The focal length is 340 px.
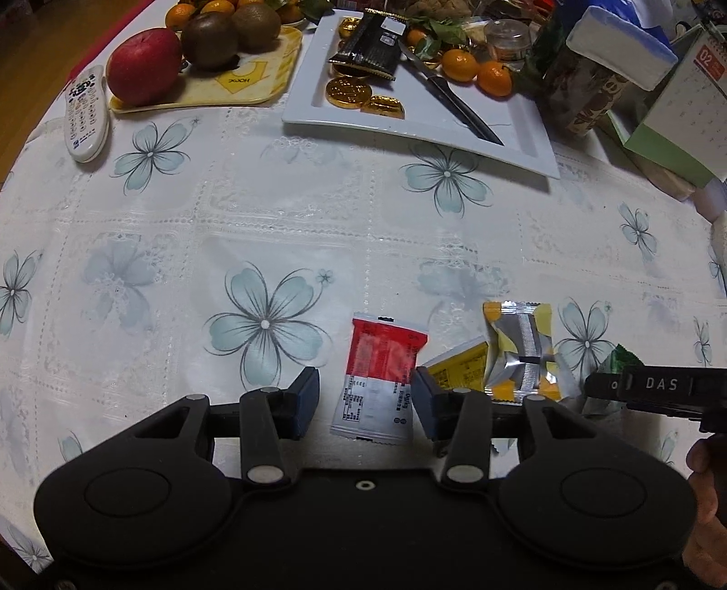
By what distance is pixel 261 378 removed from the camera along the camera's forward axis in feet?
0.64

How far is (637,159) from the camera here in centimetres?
32.9

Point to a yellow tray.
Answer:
[268, 86]

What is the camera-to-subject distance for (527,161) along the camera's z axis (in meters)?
0.26

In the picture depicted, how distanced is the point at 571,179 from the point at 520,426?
0.31 metres

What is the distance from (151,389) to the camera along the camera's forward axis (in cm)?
18.0

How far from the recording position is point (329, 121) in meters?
0.24

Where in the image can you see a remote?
[87, 120]

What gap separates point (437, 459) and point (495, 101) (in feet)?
1.13

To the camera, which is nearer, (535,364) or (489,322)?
(535,364)

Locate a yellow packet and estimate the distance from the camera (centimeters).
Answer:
(459, 366), 19.0 centimeters

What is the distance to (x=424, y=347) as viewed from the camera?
0.22m

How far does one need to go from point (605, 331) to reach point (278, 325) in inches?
10.69

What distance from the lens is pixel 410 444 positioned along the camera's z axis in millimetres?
196

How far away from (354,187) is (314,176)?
3.1cm

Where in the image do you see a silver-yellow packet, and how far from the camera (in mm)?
[523, 352], 201 mm

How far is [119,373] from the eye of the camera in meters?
0.18

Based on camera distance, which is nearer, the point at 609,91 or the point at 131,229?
the point at 131,229

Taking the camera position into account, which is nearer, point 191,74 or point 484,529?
point 484,529

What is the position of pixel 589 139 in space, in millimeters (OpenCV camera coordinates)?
(281, -198, 328)

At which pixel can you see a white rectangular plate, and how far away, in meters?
(514, 125), 0.295 meters

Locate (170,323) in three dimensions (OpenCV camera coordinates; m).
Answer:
(-0.128, 0.018, 0.195)
